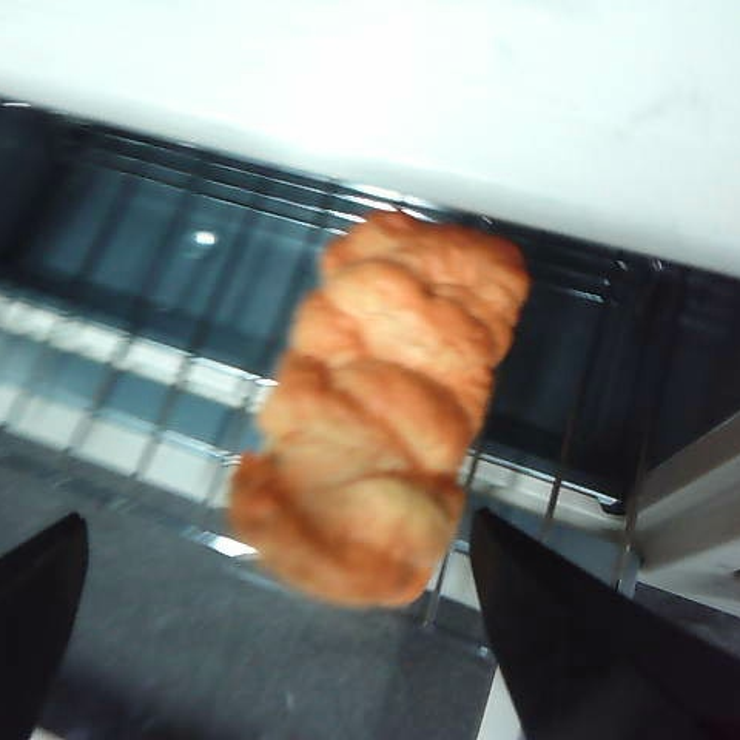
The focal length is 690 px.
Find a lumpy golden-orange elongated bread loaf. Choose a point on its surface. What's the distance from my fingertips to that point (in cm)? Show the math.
Where the fingertips would meet: at (283, 534), depth ≈ 12.3 cm
Lumpy golden-orange elongated bread loaf: at (349, 504), depth ≈ 15.9 cm
Forward = object depth - fingertip depth = 15.9 - 12.3 = 3.6 cm
Right of the fingertips ≈ 1.5 cm
Down from the fingertips ≈ 0.2 cm
Total distance = sqrt(forward^2 + right^2 + down^2) = sqrt(3.6^2 + 1.5^2 + 0.2^2) = 3.9 cm
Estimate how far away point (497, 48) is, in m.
0.091
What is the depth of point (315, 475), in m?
0.162
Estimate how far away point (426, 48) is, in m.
0.093
